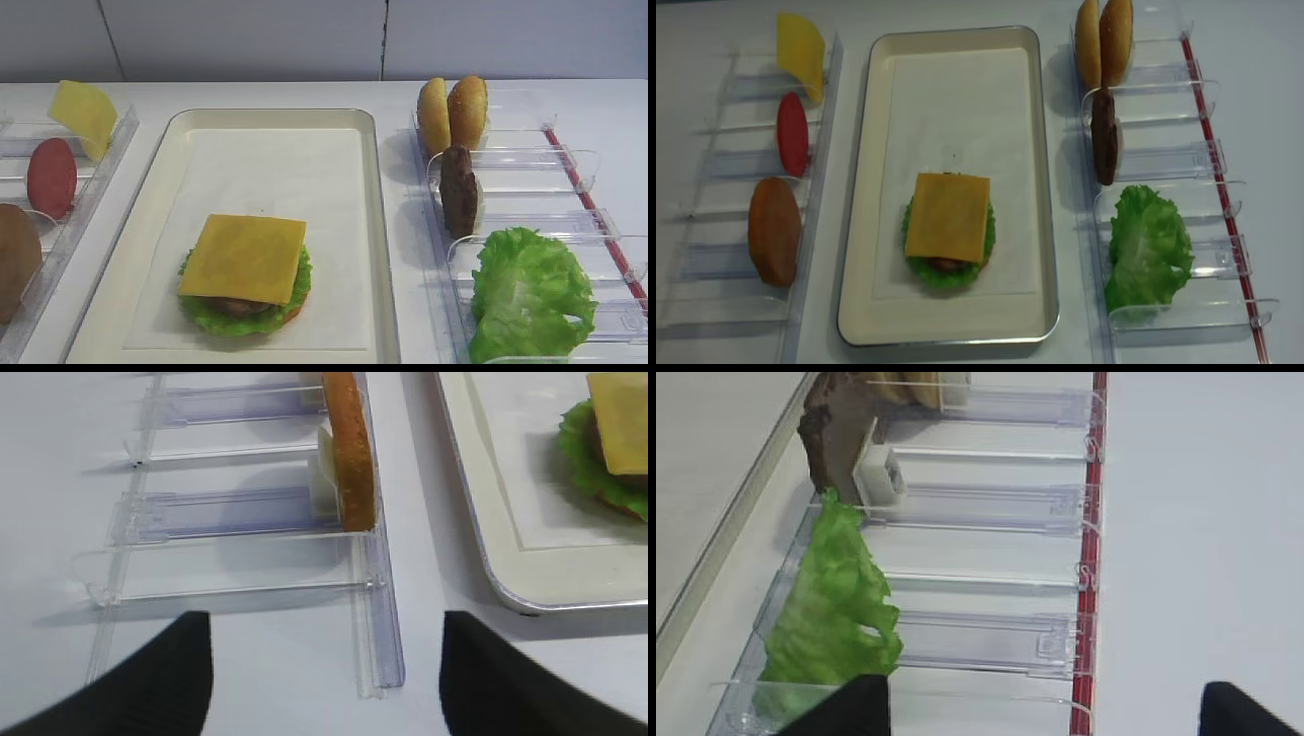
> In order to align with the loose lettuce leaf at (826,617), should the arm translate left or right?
Left
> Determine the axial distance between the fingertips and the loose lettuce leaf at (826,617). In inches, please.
6.0 inches
